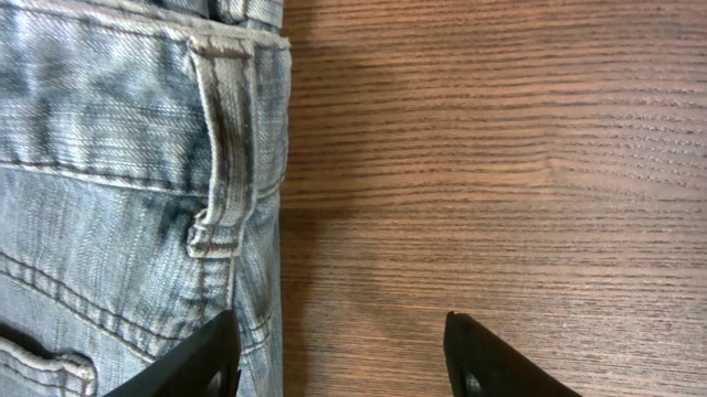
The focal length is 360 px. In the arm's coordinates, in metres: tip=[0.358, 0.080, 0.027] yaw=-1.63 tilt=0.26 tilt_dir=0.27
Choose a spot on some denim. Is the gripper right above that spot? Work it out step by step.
Denim: at (128, 242)
Going straight down, the gripper lands at: (359, 270)
Error right in the picture: about -0.080 m
Error up in the picture: about 0.013 m
Picture right, in the arm's axes = (cos(yaw), sin(yaw)) = (cos(-1.63), sin(-1.63)) = (-0.059, -0.998)
Picture up, in the arm's axes = (-sin(yaw), cos(yaw)) = (0.998, -0.059)
Move = error right * picture right + error up * picture up = -0.080 * (-0.059, -0.998) + 0.013 * (0.998, -0.059) = (0.018, 0.079) m
Target = tip + move = (0.358, 0.080) + (0.018, 0.079) = (0.376, 0.159) m
Length of the move = sqrt(0.018^2 + 0.079^2) = 0.081 m
Lined up (within 0.02 m)? 0.081 >= 0.02, so no
